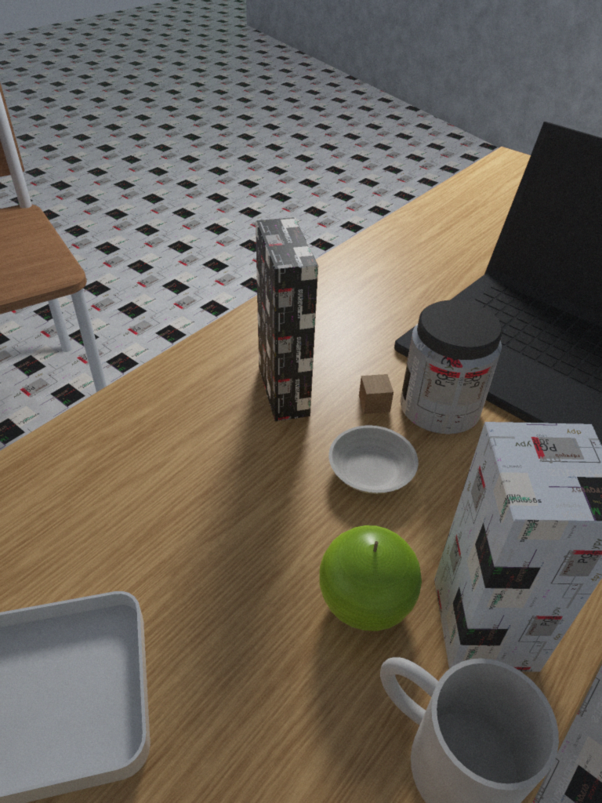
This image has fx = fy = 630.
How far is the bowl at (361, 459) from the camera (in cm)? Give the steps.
Real size ≈ 8.1 cm
Edges: (329, 459), (417, 459)
Apparent size = 417 - 329 = 88 px
Depth = focal length · real size / apparent size = 630 · 8.1 / 88 = 58.0 cm
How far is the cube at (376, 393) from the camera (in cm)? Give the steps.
Real size ≈ 3.9 cm
Edges: (375, 374), (377, 413)
Apparent size = √((377 - 375)² + (413 - 374)²) = 39 px
Depth = focal length · real size / apparent size = 630 · 3.9 / 39 = 63.0 cm
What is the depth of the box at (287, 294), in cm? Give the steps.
Real size ≈ 19.4 cm
Edges: (286, 218), (290, 419)
Apparent size = √((290 - 286)² + (419 - 218)²) = 201 px
Depth = focal length · real size / apparent size = 630 · 19.4 / 201 = 60.8 cm
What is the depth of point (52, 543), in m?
0.530
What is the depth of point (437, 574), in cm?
50.3
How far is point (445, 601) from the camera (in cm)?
47.7
